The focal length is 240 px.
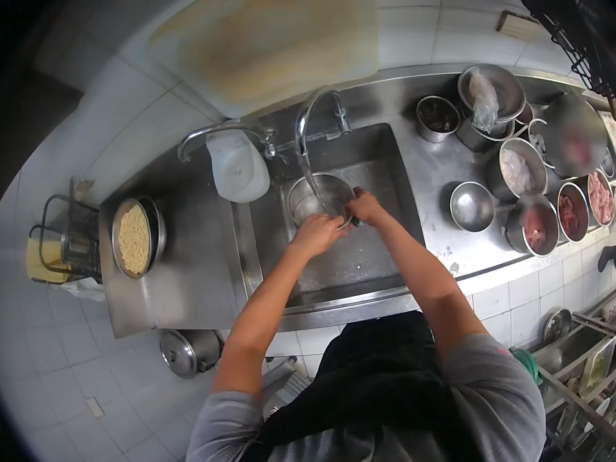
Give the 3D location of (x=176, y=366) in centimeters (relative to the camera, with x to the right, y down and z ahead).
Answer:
(-86.2, 83.8, 114.9)

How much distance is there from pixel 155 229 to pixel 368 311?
0.78m

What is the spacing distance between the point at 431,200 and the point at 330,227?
0.29 meters

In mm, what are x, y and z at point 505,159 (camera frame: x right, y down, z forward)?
(530, -208, 454)

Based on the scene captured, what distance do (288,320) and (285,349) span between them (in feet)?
3.44

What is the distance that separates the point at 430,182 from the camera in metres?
0.57

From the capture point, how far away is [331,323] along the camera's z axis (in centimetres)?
58.9

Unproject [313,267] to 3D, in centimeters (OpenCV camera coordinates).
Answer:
(2.2, 15.0, 96.5)

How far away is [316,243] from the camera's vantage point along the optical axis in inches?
19.82

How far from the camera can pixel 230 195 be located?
619 millimetres

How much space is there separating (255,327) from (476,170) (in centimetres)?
68.0

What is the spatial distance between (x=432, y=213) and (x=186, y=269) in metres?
0.88

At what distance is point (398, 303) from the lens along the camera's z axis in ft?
1.83

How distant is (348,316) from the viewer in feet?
1.92

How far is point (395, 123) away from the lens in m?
0.60

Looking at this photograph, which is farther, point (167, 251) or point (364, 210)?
point (167, 251)

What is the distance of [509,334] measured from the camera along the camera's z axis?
3.106 feet

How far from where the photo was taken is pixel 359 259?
35.44 inches

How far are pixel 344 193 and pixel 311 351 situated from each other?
3.816 ft

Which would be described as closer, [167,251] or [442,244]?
[442,244]
